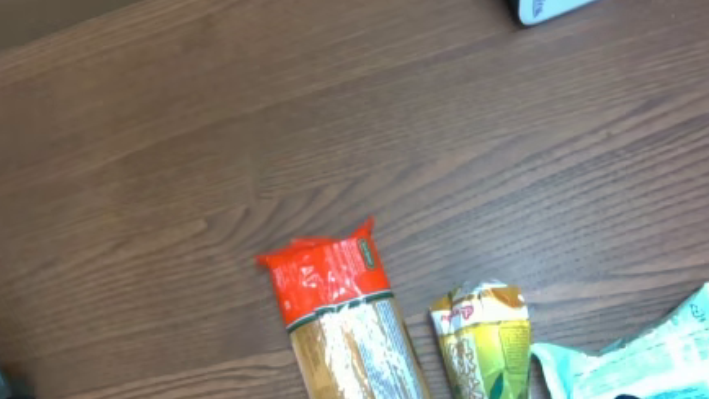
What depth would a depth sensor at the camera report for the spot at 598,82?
Approximately 43.7 cm.

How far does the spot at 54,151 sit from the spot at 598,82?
Around 49.0 cm, point to point.

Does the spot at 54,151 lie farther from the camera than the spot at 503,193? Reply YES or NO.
YES

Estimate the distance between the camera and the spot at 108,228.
Looks like 46.2 cm.

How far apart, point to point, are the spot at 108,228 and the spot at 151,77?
Looks like 15.4 cm.

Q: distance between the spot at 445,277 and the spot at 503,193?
Around 7.9 cm.

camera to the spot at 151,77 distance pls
51.2 cm, roughly.

